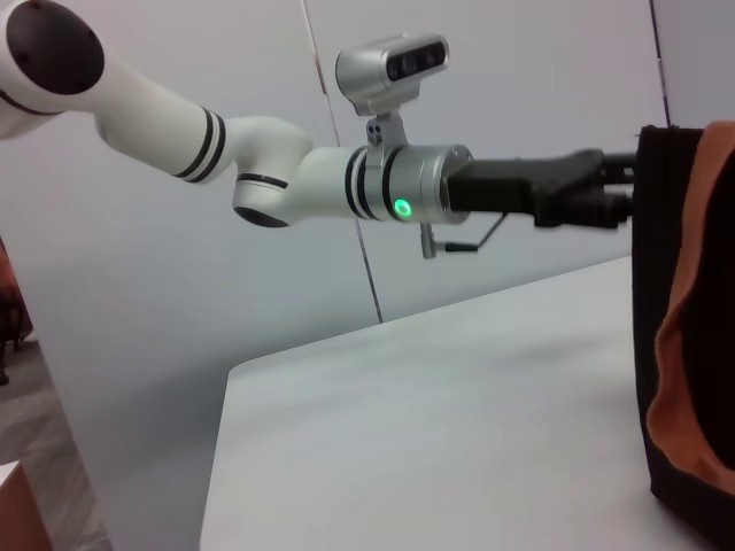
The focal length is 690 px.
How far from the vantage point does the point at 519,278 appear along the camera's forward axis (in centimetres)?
88.9

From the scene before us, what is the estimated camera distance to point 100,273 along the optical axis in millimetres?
817

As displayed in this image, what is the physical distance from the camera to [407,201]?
0.537 m

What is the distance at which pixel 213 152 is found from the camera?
56.4cm

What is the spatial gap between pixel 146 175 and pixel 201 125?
0.283 meters

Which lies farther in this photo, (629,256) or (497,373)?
(629,256)

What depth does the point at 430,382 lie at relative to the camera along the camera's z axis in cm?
63.6

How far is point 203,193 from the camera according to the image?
818mm

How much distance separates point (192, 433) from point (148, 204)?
11.21 inches

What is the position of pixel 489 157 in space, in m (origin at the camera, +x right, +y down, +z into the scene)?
(0.141, -0.147, 0.858)

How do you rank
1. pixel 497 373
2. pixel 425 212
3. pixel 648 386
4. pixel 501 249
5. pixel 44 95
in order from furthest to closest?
pixel 501 249, pixel 497 373, pixel 425 212, pixel 44 95, pixel 648 386

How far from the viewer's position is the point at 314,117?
0.822 meters

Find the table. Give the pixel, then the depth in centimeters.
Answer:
(436,436), 52.8 centimeters

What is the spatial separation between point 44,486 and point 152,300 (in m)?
1.432

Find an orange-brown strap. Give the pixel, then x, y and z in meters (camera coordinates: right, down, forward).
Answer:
[672, 354], at (0.147, 0.038, 0.346)

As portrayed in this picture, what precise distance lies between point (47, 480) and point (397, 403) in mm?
1751

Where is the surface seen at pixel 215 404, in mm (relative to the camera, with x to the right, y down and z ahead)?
(-198, 158, 862)

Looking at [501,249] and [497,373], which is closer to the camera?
[497,373]

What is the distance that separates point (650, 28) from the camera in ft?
2.810
